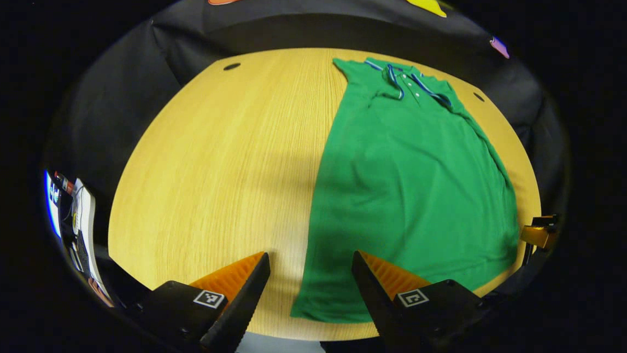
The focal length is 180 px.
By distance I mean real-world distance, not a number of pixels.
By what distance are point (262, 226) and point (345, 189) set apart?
9.7 centimetres

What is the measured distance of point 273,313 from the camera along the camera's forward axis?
124mm

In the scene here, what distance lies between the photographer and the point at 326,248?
156 mm

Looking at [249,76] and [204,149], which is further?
[249,76]

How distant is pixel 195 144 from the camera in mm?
227

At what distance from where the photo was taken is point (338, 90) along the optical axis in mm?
276

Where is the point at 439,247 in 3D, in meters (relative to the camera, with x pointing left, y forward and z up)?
(-0.143, 0.144, -0.087)

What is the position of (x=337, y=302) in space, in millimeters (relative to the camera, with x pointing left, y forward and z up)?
(-23, 125, -136)

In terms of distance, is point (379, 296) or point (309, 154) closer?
point (379, 296)

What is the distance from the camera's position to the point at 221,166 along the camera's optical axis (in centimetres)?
20.3

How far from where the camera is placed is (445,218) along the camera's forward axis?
0.161 m

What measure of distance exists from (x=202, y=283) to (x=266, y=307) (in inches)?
3.78

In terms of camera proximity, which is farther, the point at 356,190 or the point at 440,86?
the point at 440,86

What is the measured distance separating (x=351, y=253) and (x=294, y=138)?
0.549 ft

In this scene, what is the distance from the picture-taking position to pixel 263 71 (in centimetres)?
34.1

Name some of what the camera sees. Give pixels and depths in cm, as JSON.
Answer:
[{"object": "wooden table", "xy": [217, 166], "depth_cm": 20.4}, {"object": "green polo shirt", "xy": [408, 187], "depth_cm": 18.2}]

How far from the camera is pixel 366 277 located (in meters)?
0.099

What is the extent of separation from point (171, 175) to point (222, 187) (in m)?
0.111
